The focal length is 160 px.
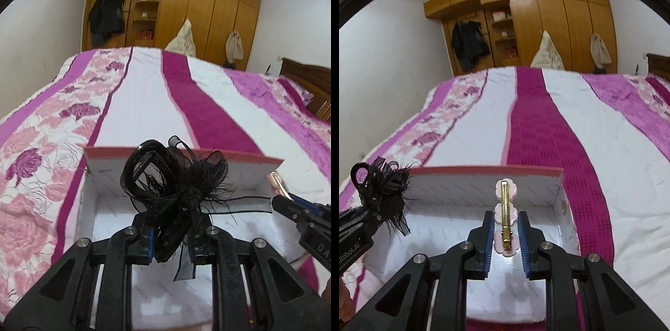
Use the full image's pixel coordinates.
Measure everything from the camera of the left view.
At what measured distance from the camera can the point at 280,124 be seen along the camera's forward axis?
52.2cm

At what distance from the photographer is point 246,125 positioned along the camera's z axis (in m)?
0.434

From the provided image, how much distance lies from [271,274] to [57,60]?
265.2cm

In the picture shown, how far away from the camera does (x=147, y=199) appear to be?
0.304 ft

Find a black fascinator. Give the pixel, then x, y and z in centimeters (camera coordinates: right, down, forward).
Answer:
(173, 178), at (0.5, 0.8, 9.6)

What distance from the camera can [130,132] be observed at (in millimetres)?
315

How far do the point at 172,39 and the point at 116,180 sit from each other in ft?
7.939

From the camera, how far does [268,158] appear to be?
0.185 meters

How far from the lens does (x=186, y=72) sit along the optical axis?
32.40 inches

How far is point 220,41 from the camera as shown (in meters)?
1.751

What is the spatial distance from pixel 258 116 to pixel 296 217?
559 millimetres

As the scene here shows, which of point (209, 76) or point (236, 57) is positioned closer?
point (209, 76)

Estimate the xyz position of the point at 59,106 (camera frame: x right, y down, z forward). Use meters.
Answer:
(-0.328, -0.179, 0.374)

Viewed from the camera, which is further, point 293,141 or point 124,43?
point 124,43

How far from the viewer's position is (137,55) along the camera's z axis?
805 millimetres

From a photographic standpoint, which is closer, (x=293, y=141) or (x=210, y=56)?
(x=293, y=141)

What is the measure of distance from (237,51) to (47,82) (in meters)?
2.823

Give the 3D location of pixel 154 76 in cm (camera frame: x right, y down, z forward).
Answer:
(-5.8, -45.1, 70.3)
